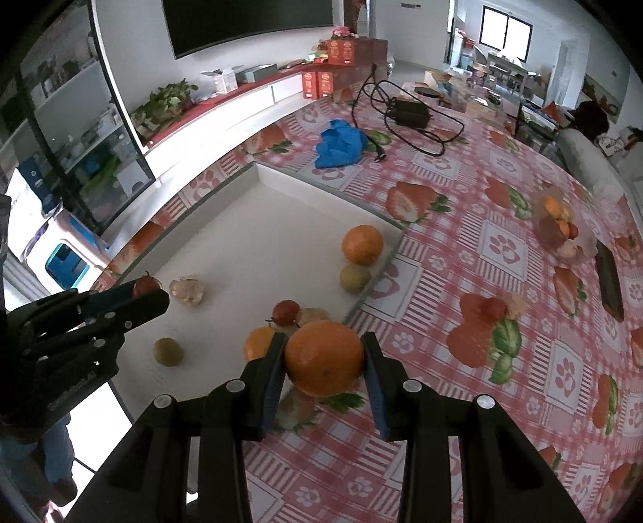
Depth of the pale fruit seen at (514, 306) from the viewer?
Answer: 7 inches
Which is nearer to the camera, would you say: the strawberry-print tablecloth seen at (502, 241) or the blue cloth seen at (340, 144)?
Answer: the strawberry-print tablecloth
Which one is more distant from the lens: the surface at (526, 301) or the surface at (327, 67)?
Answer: the surface at (327, 67)
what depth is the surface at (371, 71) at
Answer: 77 inches
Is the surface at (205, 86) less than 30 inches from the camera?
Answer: nope
